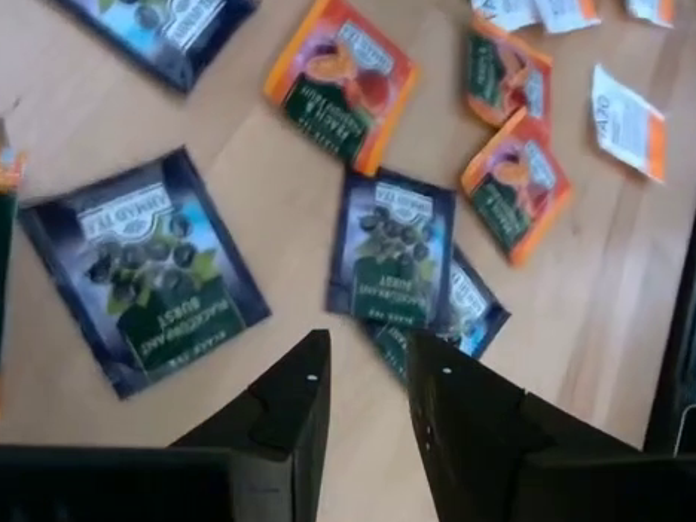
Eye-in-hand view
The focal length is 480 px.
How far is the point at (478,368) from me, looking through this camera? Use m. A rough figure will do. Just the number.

0.08

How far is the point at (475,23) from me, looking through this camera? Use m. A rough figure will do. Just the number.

0.29

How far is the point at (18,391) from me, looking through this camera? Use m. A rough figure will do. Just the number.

0.15

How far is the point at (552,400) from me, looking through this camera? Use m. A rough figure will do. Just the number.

0.29

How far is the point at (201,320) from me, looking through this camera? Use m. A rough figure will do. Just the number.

0.18

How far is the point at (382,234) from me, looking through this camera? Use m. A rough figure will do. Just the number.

0.23

